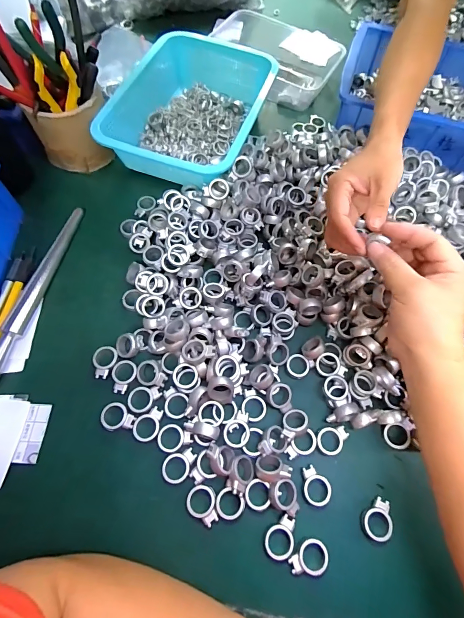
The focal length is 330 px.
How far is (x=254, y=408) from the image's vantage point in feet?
1.165

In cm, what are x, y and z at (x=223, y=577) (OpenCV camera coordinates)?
(-0.6, 23.4, 30.9)

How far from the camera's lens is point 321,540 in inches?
12.27

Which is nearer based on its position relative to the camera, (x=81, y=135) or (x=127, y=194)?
(x=81, y=135)

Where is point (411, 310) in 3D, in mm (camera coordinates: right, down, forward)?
(140, 0, 252)

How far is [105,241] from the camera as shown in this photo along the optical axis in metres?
0.455

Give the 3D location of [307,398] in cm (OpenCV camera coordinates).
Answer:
(8.3, 9.6, 36.7)

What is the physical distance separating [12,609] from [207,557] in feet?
0.514

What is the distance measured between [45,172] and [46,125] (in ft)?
0.270

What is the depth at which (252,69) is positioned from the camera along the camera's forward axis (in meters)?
0.519

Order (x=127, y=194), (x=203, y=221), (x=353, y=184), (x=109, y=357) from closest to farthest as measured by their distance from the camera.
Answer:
(x=353, y=184) → (x=109, y=357) → (x=203, y=221) → (x=127, y=194)

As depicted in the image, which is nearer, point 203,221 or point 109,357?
point 109,357

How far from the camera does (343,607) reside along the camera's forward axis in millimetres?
296

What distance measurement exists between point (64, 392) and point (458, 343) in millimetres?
377

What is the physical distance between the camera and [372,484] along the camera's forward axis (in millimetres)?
332

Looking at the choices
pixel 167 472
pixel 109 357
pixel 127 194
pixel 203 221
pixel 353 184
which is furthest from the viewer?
pixel 127 194

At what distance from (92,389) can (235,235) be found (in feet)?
0.794

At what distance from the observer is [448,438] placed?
240mm

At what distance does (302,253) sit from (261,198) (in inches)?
4.00

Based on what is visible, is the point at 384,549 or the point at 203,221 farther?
the point at 203,221

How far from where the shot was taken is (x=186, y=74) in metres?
0.555

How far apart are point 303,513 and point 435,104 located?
1.943 ft

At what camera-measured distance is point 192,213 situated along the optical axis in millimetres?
428
